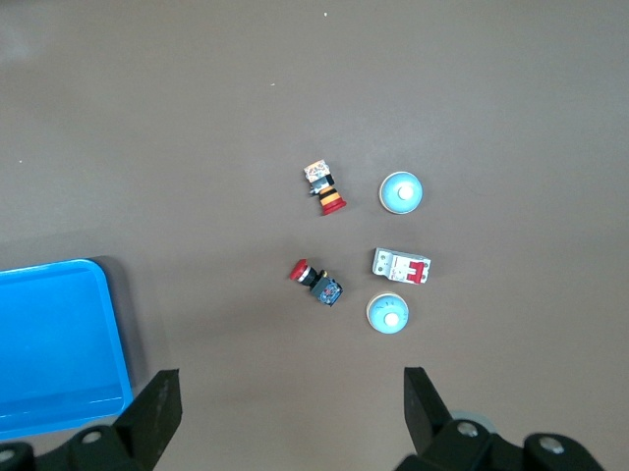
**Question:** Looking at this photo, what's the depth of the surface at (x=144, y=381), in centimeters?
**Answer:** 61.7 centimeters

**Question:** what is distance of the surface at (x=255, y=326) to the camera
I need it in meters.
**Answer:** 0.608 meters

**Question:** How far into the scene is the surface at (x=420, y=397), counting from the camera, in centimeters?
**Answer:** 12.4 centimeters

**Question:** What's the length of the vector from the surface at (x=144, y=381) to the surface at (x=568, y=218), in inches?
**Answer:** 28.5 inches

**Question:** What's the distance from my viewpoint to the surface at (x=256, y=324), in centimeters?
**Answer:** 60.8 centimeters

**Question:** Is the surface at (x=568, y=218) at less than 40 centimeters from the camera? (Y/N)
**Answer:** N

